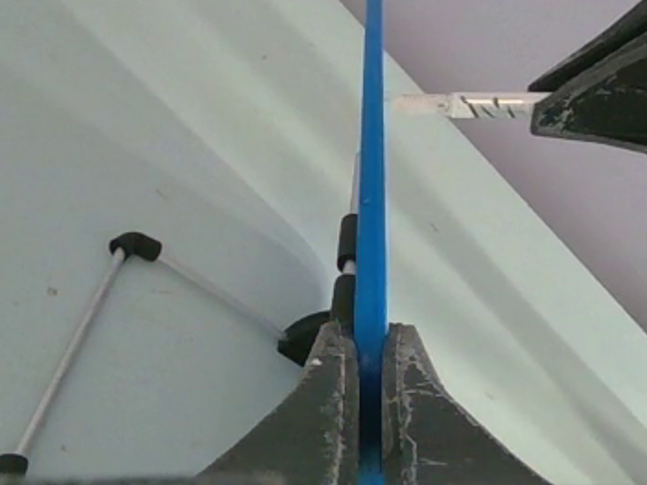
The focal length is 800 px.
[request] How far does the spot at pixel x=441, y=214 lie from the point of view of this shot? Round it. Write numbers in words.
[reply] Sixty-eight centimetres.
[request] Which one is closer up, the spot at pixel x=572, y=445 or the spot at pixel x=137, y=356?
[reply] The spot at pixel x=137, y=356.
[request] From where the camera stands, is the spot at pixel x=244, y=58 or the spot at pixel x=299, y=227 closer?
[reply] The spot at pixel x=299, y=227.
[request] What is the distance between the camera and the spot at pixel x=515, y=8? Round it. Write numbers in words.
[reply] Eighty-two centimetres.
